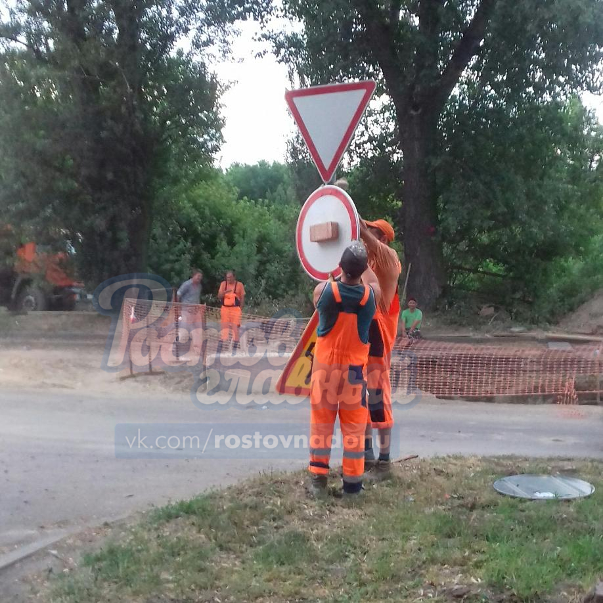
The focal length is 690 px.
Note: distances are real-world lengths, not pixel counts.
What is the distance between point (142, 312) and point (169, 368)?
2.03 m

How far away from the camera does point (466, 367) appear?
11805 mm

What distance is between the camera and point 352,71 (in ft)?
56.1

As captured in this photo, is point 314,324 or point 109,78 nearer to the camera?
point 314,324

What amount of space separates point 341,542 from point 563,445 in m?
4.25

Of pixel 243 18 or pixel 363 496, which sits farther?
pixel 243 18

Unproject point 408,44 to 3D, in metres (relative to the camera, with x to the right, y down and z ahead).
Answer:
(2.53, -6.05, 16.28)

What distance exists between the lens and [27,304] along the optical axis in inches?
832

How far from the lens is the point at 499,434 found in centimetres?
809

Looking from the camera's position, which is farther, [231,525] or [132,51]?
[132,51]

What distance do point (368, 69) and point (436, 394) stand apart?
31.8 feet

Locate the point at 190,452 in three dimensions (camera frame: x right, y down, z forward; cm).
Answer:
(-115, 157, 714)

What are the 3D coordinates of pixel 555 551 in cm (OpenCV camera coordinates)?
(145, 143, 394)

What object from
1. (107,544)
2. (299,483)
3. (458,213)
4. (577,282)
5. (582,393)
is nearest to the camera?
(107,544)

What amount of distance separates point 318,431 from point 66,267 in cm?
1600

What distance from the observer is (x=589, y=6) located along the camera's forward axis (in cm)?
1412

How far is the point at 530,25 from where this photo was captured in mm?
14312

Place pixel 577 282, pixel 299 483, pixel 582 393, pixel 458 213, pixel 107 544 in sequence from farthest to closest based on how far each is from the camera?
pixel 577 282 → pixel 458 213 → pixel 582 393 → pixel 299 483 → pixel 107 544

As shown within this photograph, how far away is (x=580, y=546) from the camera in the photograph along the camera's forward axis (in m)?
3.97

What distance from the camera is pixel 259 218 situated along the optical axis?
97.2ft

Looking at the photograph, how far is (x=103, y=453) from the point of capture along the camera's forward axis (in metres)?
7.09

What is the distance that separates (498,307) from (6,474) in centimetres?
1568

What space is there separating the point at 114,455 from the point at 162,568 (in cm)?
325
